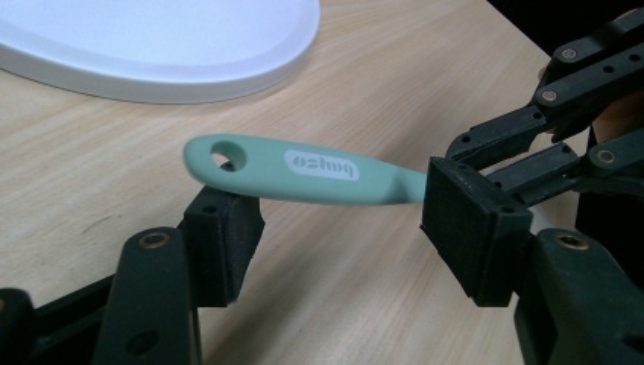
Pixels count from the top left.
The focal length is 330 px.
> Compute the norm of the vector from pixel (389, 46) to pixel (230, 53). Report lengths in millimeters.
~140 millimeters.
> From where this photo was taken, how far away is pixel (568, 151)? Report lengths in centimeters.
~11.6 centimeters.
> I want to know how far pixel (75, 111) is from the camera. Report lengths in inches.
~4.9 inches.
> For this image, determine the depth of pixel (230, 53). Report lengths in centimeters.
~16.0 centimeters.
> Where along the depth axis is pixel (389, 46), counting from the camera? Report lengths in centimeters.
~25.2 centimeters.
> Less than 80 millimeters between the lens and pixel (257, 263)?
No.
